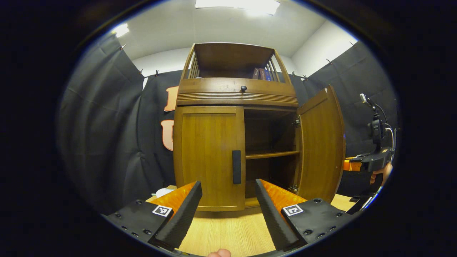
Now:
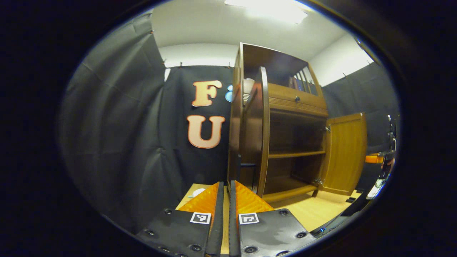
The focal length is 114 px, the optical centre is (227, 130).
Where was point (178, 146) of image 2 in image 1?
[156, 150]
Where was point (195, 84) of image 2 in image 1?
[167, 90]
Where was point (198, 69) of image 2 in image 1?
[171, 75]
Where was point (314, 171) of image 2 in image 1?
[290, 176]
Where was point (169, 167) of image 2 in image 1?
[149, 170]
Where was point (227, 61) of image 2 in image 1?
hidden
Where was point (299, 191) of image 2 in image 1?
hidden
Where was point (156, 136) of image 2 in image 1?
[135, 141]
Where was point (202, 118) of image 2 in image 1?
[173, 122]
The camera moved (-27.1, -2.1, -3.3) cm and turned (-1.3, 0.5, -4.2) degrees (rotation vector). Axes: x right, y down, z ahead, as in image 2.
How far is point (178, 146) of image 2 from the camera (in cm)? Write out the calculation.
Match in image 1: (156, 150)
Lens distortion: too large to triangulate
Estimated depth: about 98.9 cm
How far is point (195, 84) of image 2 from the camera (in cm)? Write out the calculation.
Match in image 1: (167, 90)
Lens distortion: too large to triangulate
Estimated depth: about 102.3 cm
